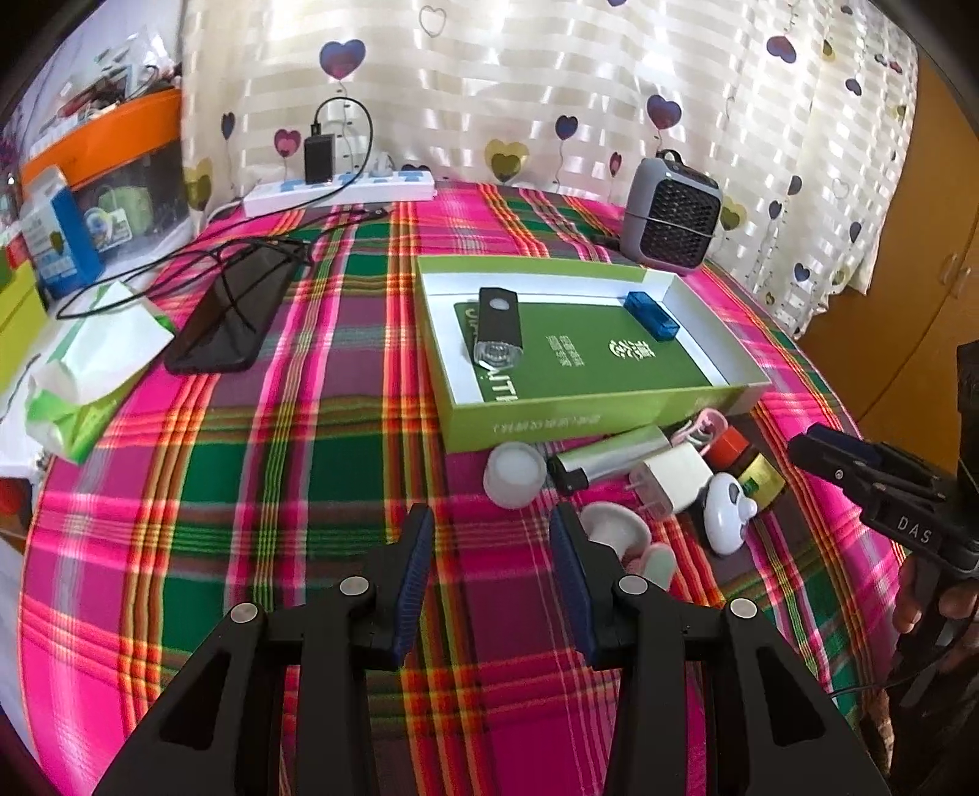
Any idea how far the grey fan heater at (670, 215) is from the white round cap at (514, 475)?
346 mm
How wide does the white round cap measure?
28 mm
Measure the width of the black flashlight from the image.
26 mm
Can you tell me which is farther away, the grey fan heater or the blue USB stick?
the grey fan heater
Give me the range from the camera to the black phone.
217 mm
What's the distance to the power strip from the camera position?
383 mm
